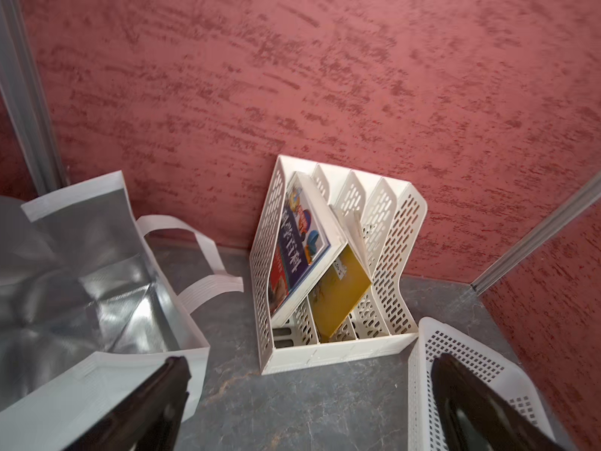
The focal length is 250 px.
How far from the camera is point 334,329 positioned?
45.1 cm

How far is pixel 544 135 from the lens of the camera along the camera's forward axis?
0.529 m

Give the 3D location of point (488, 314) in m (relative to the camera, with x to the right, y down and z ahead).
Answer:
(0.587, 0.259, 0.763)

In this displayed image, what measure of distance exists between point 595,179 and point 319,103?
29.54 inches

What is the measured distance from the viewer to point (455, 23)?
0.379 m

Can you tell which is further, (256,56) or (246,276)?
(246,276)

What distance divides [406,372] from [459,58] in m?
0.580

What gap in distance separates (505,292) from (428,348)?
0.490 m

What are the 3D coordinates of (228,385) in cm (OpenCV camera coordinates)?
(-11.7, 24.8, 42.6)

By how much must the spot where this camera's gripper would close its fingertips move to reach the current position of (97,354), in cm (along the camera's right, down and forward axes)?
(-14.8, 3.7, 9.1)

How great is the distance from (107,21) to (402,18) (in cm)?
41.6

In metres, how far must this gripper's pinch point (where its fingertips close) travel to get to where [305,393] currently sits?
0.426

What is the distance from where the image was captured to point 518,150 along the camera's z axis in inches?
21.60

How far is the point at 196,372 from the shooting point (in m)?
0.272

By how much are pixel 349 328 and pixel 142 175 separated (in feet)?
1.611

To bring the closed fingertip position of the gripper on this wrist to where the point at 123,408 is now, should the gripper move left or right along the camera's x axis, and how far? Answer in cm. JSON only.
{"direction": "left", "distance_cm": 5.3}

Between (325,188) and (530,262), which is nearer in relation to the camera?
(325,188)

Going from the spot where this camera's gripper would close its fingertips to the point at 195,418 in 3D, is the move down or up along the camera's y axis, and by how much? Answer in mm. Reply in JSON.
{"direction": "down", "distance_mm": 218}

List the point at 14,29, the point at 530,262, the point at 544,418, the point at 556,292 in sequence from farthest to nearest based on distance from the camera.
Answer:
the point at 530,262 > the point at 556,292 > the point at 544,418 > the point at 14,29

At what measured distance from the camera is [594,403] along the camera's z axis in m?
0.588

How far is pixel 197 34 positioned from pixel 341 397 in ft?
1.996

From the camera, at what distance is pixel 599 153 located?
57.5cm

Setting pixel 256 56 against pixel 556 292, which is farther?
pixel 556 292

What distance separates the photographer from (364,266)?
1.255ft

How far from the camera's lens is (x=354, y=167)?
1.770 feet

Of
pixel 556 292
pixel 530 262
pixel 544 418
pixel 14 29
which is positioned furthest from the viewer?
pixel 530 262

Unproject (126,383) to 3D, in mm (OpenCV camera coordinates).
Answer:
(-139, 119, 210)
